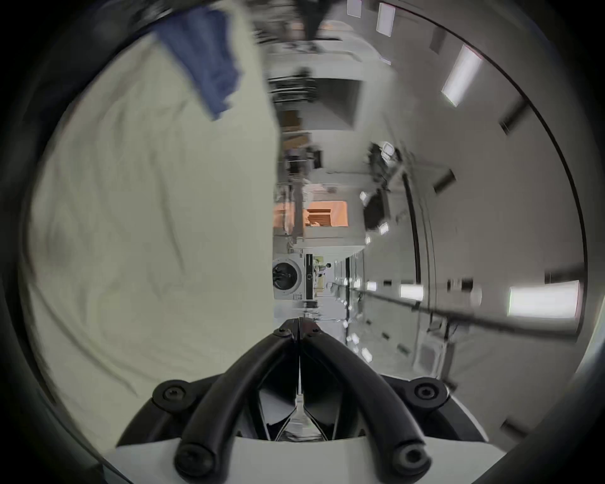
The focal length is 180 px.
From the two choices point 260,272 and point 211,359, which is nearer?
point 211,359

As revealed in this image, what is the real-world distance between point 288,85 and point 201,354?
5777 mm

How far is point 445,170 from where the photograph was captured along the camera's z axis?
4.360 metres

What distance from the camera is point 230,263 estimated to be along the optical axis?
548mm

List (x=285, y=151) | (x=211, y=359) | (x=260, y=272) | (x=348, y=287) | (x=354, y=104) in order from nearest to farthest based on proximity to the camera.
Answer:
(x=211, y=359) → (x=260, y=272) → (x=354, y=104) → (x=285, y=151) → (x=348, y=287)

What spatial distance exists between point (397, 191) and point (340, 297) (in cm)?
604.6

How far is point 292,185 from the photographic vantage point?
94.54 inches

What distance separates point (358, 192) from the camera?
24.240 feet

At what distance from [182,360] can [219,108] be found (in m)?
0.647

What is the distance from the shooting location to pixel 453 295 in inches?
164.89

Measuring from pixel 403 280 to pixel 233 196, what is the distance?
29.090 feet

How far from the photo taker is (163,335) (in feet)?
0.747

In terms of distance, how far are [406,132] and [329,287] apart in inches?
341.51

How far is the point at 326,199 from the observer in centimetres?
750.7

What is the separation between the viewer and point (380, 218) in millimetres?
5962

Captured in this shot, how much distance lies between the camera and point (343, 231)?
23.902ft

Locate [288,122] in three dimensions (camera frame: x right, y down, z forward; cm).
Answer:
(-45.5, -379.2, 486.7)

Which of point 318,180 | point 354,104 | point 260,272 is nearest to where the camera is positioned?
point 260,272

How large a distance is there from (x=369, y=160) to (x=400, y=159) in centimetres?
204.4

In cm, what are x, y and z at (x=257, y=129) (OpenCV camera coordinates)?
(-23.4, -58.3, 79.1)

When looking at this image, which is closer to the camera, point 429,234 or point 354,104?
point 354,104

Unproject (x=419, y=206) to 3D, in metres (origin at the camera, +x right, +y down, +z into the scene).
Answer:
(4.719, -1.451, 6.198)

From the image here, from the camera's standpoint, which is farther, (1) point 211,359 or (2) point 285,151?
(2) point 285,151
